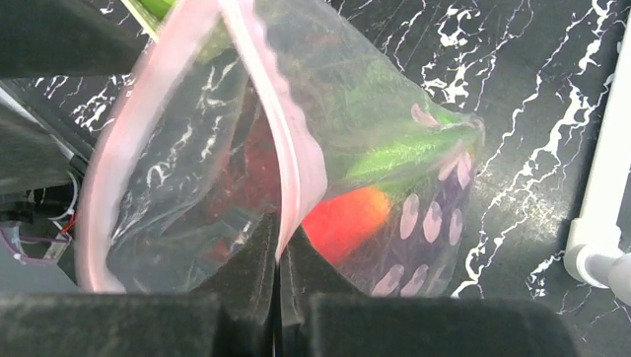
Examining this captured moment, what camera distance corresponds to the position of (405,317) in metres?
0.035

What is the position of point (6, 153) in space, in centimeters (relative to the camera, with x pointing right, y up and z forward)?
(-7.3, 0.6, 9.5)

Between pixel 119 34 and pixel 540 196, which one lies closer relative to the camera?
pixel 119 34

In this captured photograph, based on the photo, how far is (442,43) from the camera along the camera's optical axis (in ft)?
1.409

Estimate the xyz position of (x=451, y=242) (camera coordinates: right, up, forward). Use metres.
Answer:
(0.125, -0.058, 0.407)

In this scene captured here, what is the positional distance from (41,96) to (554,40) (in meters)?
0.625

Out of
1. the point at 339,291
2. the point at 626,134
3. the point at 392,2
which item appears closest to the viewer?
the point at 339,291

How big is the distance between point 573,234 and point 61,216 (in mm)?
540

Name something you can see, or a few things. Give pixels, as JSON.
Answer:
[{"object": "red tomato", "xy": [343, 220]}, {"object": "bag", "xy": [190, 171]}, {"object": "pinkish zipper strip", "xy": [259, 72]}]

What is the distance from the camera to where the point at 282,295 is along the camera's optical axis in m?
0.082

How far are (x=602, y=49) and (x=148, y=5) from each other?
1.484 feet

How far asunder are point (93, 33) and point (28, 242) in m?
0.498

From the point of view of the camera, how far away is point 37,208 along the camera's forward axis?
46.5 centimetres

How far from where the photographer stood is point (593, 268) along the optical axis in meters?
0.324

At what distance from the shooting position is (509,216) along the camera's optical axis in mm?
400

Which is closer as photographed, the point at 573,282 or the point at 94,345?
the point at 94,345

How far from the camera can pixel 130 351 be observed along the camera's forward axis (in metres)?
0.031

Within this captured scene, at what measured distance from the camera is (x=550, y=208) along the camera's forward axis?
39.2 cm
